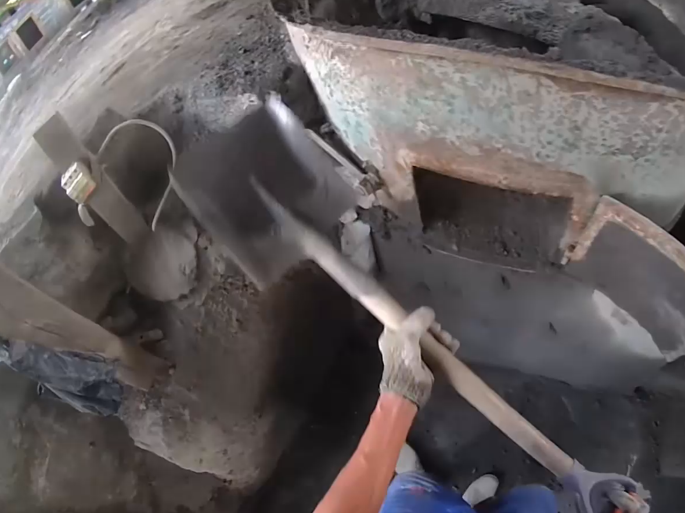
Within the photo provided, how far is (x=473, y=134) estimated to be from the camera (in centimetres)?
56.1

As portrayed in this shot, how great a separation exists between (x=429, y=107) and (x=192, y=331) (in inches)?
30.67

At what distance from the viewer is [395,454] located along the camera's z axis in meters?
0.398

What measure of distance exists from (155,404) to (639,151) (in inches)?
48.94

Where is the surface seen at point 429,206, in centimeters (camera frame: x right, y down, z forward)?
(23.0, -13.4, 92.2)

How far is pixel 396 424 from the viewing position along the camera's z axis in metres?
0.411

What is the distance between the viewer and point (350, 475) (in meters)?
0.365

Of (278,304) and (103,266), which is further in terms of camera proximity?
(278,304)

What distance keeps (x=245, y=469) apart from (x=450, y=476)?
0.743 m

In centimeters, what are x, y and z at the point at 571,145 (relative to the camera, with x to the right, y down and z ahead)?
(37.3, -18.9, 48.2)

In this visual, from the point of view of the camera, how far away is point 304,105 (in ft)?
2.771

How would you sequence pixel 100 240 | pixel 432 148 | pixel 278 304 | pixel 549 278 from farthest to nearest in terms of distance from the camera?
1. pixel 278 304
2. pixel 549 278
3. pixel 100 240
4. pixel 432 148

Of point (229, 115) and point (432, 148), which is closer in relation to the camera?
point (432, 148)

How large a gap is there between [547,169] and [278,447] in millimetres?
1273

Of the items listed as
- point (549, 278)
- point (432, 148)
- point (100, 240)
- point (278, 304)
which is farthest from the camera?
point (278, 304)

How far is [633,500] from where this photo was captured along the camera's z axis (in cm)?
31.2

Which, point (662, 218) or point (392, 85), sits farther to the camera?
point (662, 218)

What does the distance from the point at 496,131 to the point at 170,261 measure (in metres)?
0.802

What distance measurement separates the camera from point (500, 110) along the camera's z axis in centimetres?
48.2

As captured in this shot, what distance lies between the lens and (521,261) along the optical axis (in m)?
0.854

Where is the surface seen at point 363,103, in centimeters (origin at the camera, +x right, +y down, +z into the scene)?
(3.4, -30.9, 67.2)

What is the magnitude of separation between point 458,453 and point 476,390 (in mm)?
924

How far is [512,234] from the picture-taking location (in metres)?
0.846
